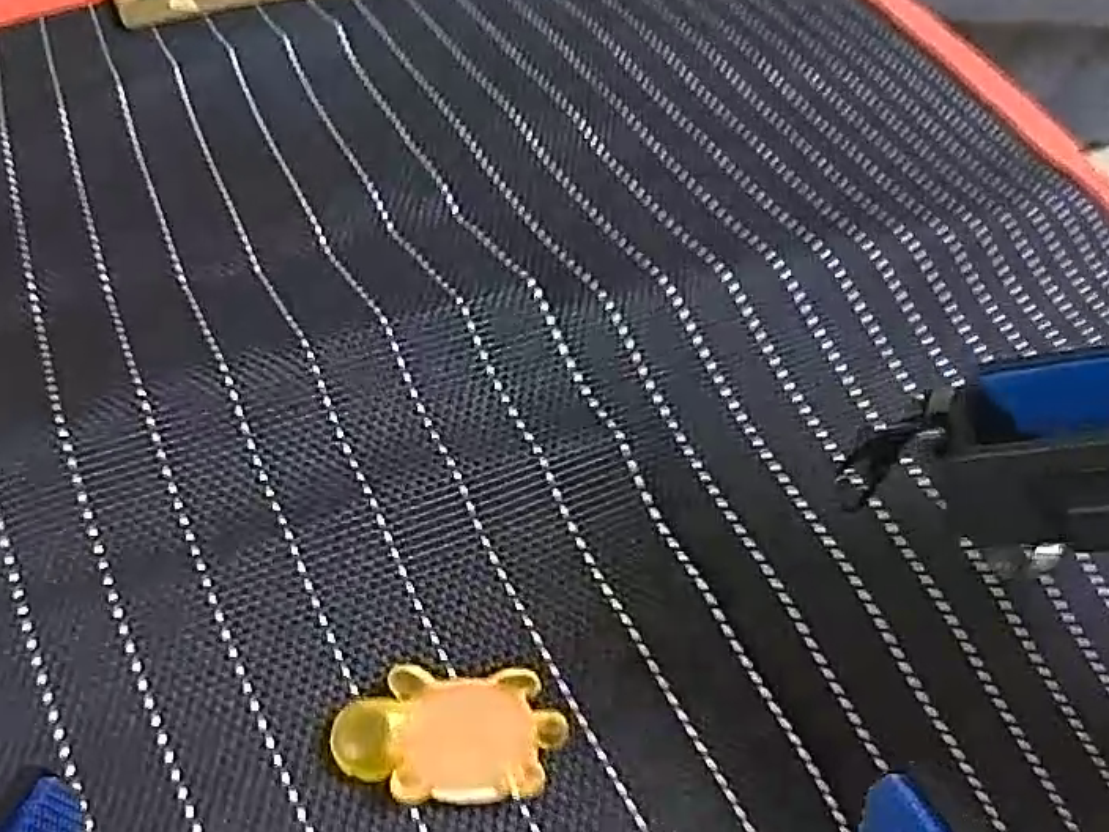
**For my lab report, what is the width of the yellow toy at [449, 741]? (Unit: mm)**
about 24 mm

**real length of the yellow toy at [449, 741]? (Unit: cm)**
about 4.6 cm

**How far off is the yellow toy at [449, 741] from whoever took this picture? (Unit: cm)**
about 17.9 cm

